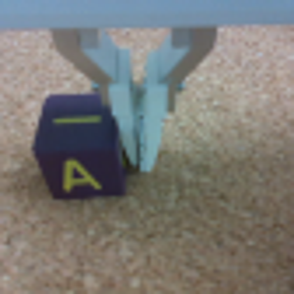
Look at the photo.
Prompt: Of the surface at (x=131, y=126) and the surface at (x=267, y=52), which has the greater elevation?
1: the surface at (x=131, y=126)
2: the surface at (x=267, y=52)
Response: 1

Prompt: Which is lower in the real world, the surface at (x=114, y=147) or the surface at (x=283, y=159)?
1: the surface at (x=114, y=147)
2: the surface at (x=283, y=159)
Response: 2

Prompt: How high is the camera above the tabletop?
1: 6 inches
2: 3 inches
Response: 1

